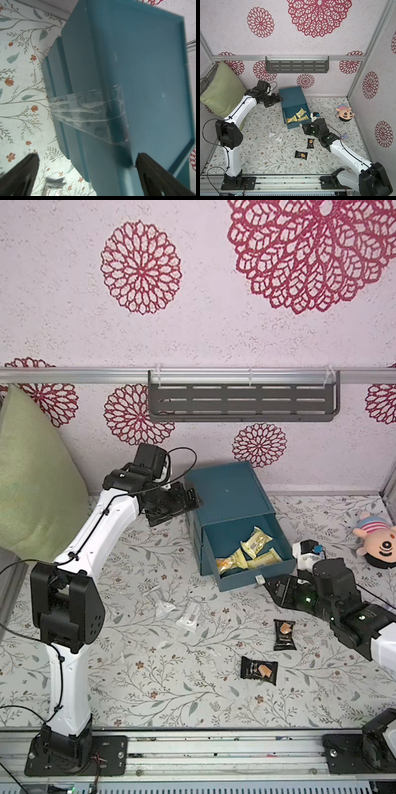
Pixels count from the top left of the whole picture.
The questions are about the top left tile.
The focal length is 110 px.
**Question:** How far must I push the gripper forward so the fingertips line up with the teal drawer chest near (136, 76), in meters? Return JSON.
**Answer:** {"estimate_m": 0.045}

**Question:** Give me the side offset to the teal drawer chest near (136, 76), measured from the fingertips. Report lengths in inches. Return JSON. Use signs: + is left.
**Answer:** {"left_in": -1.8}

